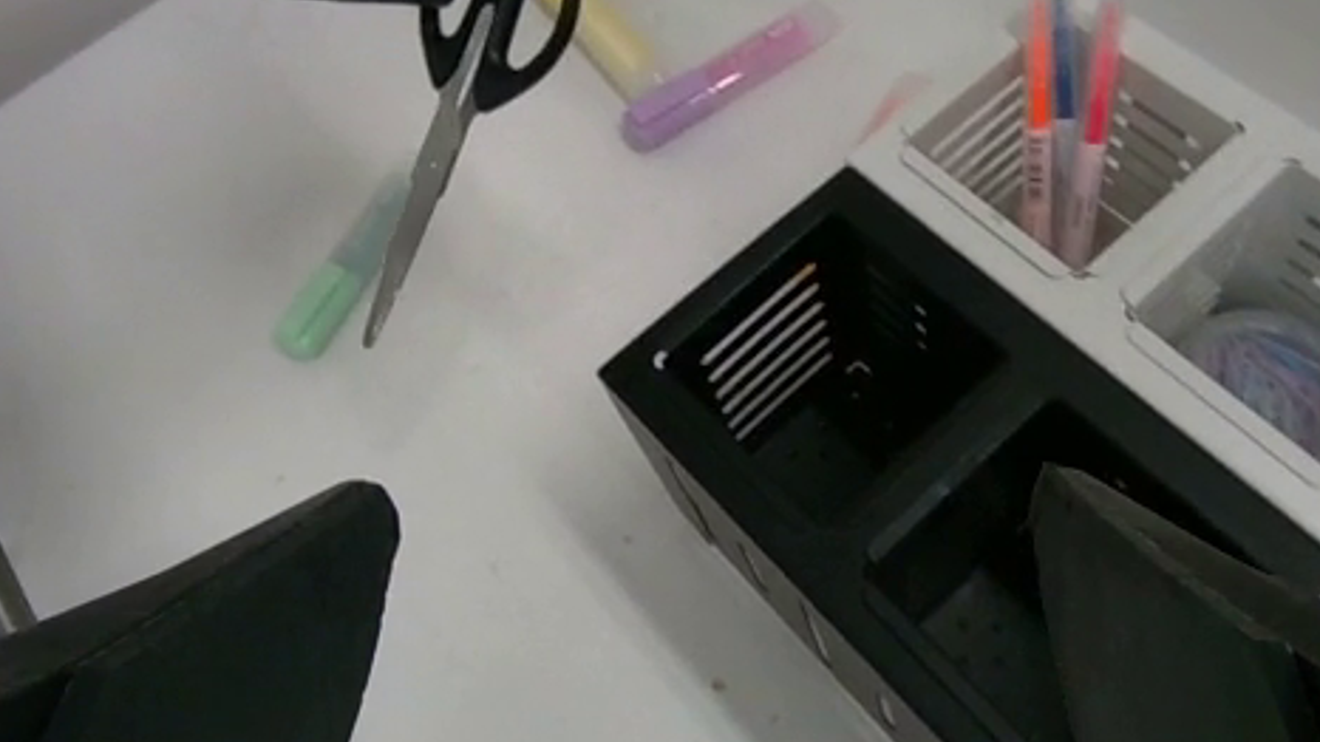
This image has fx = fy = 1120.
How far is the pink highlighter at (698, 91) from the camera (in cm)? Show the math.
Physical size ≈ 12.5 cm
Edge pixels: (624, 137), (831, 10)
Size in pixels = sqrt((831 - 624)^2 + (137 - 10)^2) = 243 px
Distance = focal length * physical size / size in pixels = 1120 * 12.5 / 243 = 57.6 cm
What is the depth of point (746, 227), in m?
0.514
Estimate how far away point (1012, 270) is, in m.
0.337
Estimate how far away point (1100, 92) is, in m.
0.368
